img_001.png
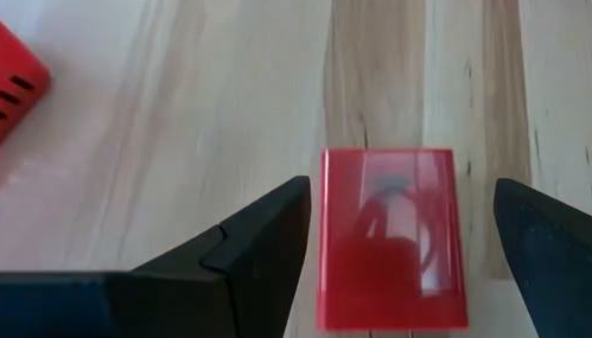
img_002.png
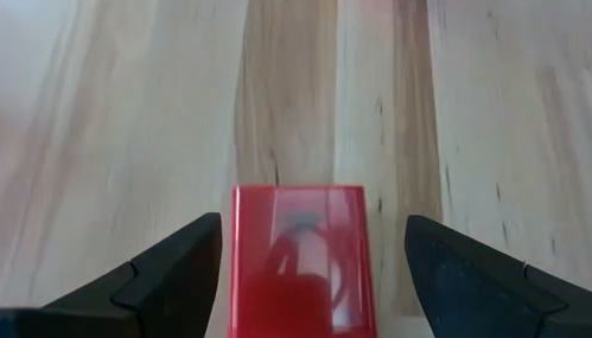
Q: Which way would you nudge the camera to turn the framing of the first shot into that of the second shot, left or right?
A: right
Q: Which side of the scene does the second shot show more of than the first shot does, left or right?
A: right
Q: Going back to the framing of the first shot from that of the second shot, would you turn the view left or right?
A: left
